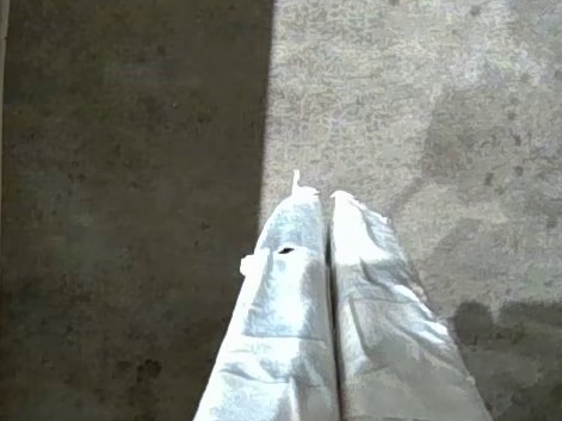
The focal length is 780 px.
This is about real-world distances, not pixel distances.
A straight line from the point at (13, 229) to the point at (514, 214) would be 350 mm long.
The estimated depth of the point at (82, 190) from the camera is 536 mm.
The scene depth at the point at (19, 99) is 533 mm.
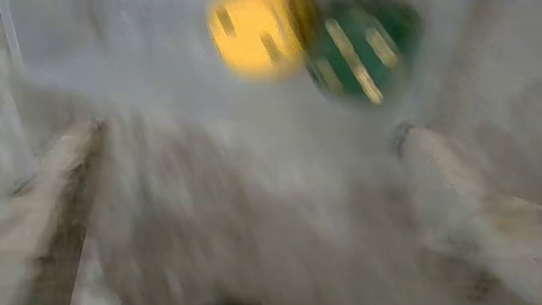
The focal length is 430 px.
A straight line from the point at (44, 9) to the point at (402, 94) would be 331 mm long.
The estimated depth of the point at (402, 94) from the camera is 320 mm.
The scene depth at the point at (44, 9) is 385 mm.
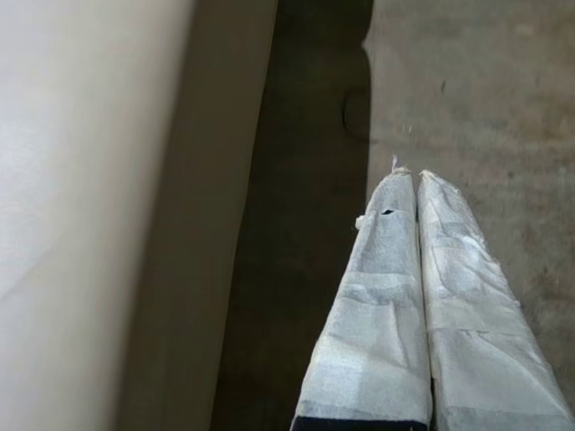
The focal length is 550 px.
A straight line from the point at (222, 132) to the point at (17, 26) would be 163 mm long.
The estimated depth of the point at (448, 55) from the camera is 807 mm.
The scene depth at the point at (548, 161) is 724 mm.
